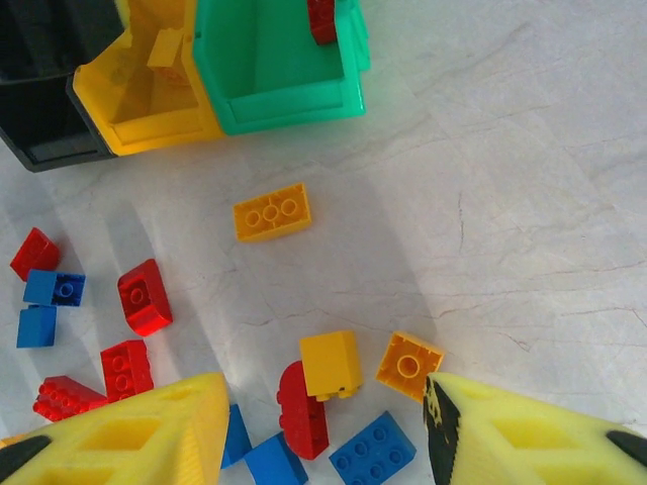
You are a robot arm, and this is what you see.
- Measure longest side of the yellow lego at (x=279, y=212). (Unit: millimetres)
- around 63 mm
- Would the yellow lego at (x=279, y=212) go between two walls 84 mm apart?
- yes
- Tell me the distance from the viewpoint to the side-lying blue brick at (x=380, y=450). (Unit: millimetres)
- around 255 mm
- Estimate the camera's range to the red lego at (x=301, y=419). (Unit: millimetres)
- around 264 mm
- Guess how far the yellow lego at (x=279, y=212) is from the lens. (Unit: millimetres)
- around 312 mm
